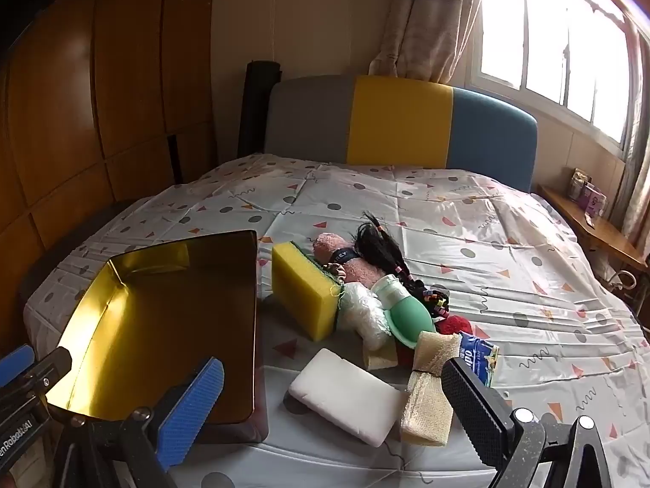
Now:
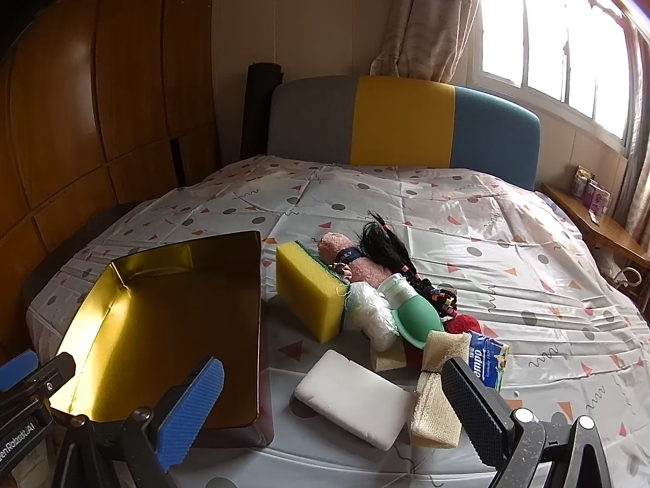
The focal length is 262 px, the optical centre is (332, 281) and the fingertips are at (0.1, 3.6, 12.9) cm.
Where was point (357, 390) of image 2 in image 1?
[350, 388]
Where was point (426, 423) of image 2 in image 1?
[415, 421]
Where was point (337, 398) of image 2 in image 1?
[330, 396]
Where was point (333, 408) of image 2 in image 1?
[326, 405]
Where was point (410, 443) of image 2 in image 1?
[401, 440]
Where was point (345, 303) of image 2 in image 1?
[339, 304]
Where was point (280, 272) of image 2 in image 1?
[275, 271]
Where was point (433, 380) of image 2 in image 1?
[423, 379]
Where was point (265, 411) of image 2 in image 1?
[260, 407]
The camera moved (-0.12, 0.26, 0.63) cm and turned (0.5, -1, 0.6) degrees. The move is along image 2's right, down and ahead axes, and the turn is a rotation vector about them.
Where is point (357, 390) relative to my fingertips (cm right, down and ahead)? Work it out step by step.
In image 1: (350, 388)
Lens distortion: small
With the camera's turn undone = (350, 388) rotated by (-0.5, 1, -0.6) degrees = (356, 391)
Shift in x = 356 - 357 = -1 px, too small to triangulate
Depth ≈ 21.4 cm
Right of the camera ≈ 2.2 cm
Down from the camera ≈ 9.5 cm
From the fingertips = (right, down, depth) - fingertips = (2.2, 9.5, 21.4) - (0.1, 3.6, 12.9) = (2.1, 5.9, 8.5) cm
Between the fingers? no
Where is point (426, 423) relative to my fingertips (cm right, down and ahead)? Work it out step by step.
In image 1: (415, 421)
Lens distortion: too large to triangulate
Depth ≈ 16.9 cm
Right of the camera ≈ 7.2 cm
Down from the camera ≈ 10.8 cm
From the fingertips = (right, down, depth) - fingertips = (7.2, 10.8, 16.9) - (0.1, 3.6, 12.9) = (7.1, 7.2, 4.0) cm
Between the fingers? no
